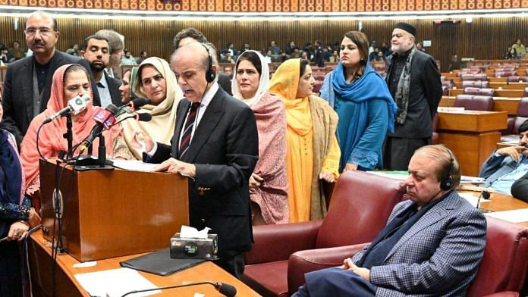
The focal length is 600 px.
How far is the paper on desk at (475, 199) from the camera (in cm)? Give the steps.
Edge pixels: (458, 193), (489, 201)
Actual span across the view ≈ 15.8 cm
Apparent span = √((489 − 458)² + (201 − 193)²) = 32 px
Depth = focal length × actual span / apparent span = 600 × 15.8 / 32 = 296.2 cm
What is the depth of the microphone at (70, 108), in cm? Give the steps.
Edge pixels: (42, 124), (87, 94)
Actual span across the view ≈ 17.5 cm
Apparent span = √((87 − 42)² + (124 − 94)²) = 54 px
Depth = focal length × actual span / apparent span = 600 × 17.5 / 54 = 194.4 cm
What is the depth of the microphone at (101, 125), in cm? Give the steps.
Edge pixels: (82, 144), (118, 109)
Actual span across the view ≈ 15.6 cm
Apparent span = √((118 − 82)² + (144 − 109)²) = 50 px
Depth = focal length × actual span / apparent span = 600 × 15.6 / 50 = 187.2 cm
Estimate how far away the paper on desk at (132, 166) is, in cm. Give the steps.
Edge pixels: (112, 163), (157, 167)
Actual span across the view ≈ 14.7 cm
Apparent span = √((157 − 112)² + (167 − 163)²) = 45 px
Depth = focal length × actual span / apparent span = 600 × 14.7 / 45 = 196.0 cm
